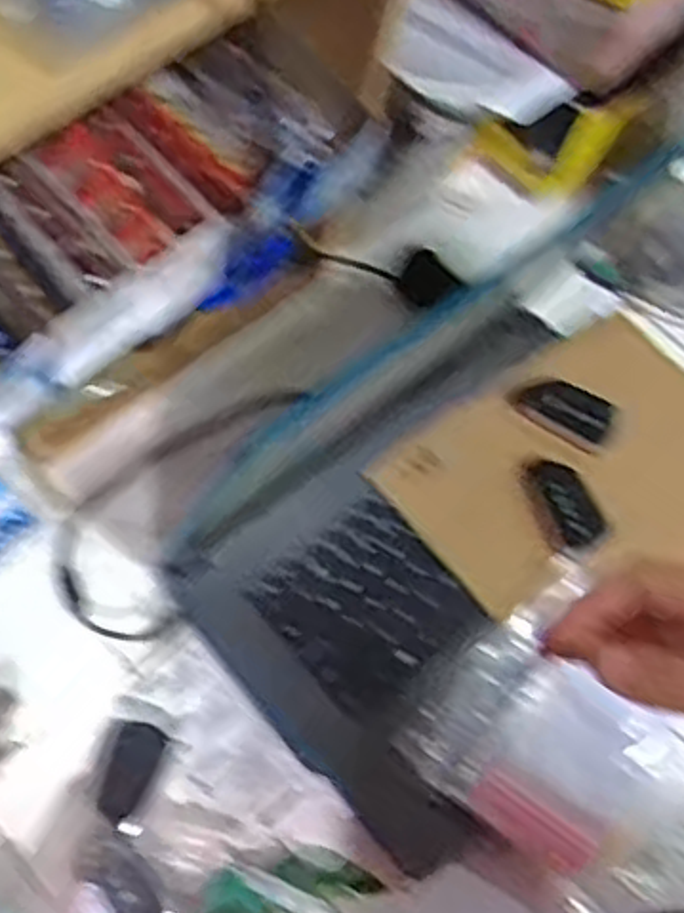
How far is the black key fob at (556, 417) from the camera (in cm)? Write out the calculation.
Edges: (510, 391), (607, 443)
Real size ~ 7.4 cm
Apparent size = sqrt((607 - 510)**2 + (443 - 391)**2) = 110 px
Focal length ~ 1070 px
Depth = focal length * real size / apparent size = 1070 * 7.4 / 110 = 72.0 cm
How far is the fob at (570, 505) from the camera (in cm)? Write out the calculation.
Edges: (533, 460), (590, 549)
Real size ~ 6.8 cm
Apparent size = sqrt((590 - 533)**2 + (549 - 460)**2) = 106 px
Depth = focal length * real size / apparent size = 1070 * 6.8 / 106 = 68.6 cm
